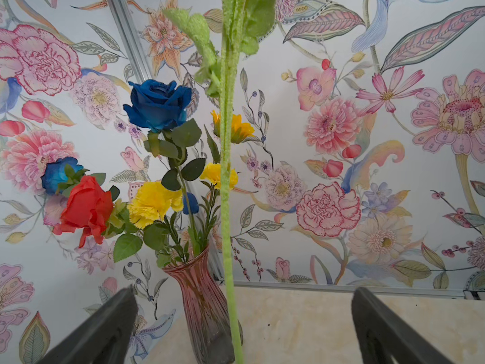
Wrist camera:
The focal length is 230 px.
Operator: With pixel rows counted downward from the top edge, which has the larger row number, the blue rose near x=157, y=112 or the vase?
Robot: The vase
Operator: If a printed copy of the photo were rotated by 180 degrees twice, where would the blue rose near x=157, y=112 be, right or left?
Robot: Left
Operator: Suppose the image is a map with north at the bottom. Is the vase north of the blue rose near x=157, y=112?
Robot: Yes
